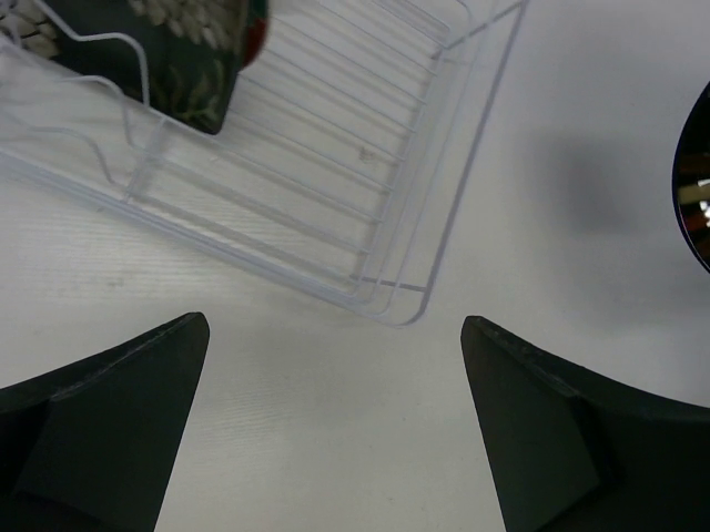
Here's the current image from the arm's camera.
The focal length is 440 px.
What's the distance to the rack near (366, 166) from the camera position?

39.9 centimetres

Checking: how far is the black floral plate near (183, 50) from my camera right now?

27.0 centimetres

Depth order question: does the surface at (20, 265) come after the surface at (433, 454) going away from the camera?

Nope

